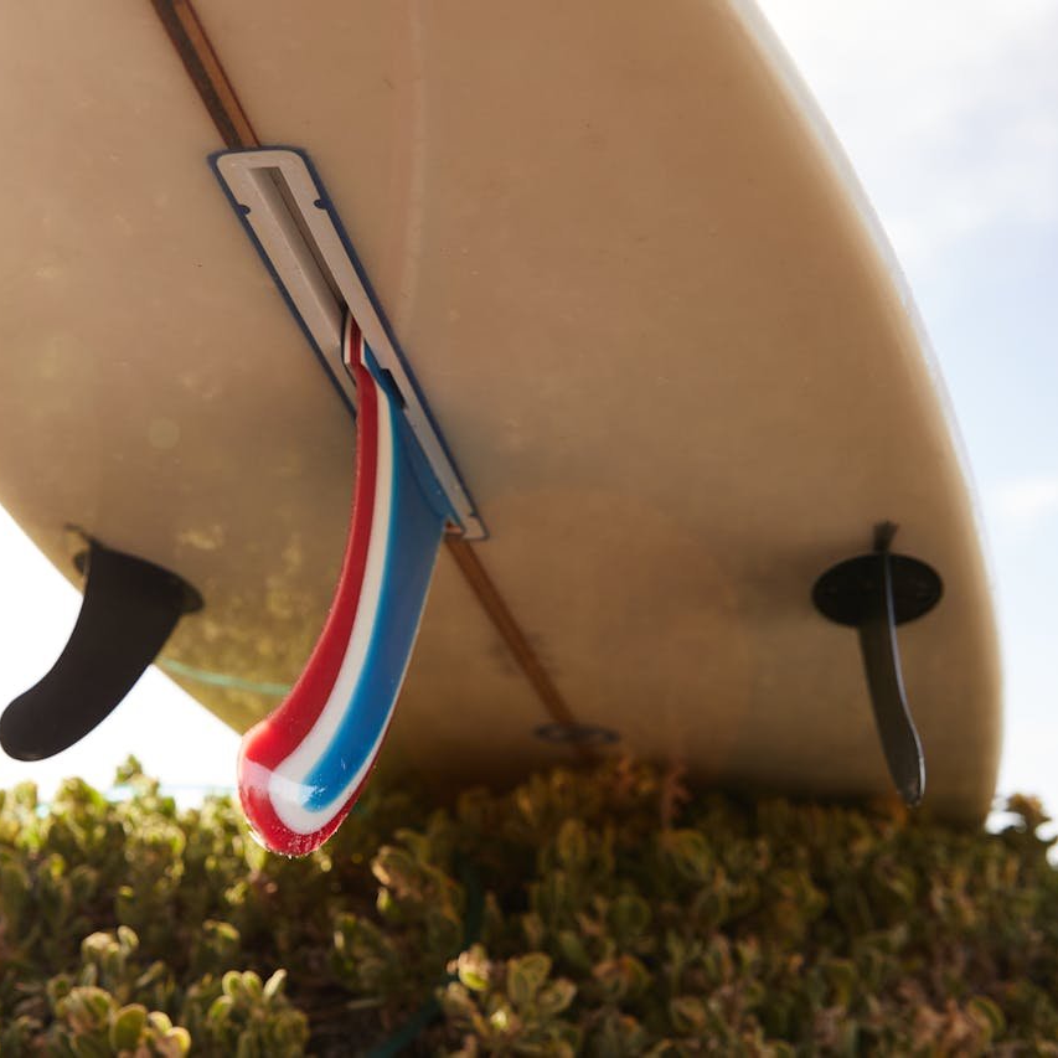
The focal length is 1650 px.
Could you check which is nearer to the camera, pixel x=954, y=788 or pixel x=782, y=236?
=> pixel x=782, y=236
Of pixel x=512, y=478 and the screw on fin at x=354, y=634, which has the smaller depth?
=> the screw on fin at x=354, y=634
Could you estimate how far the center fin box at x=333, y=298 is from the camera? A rough figure will do.
=> 72cm
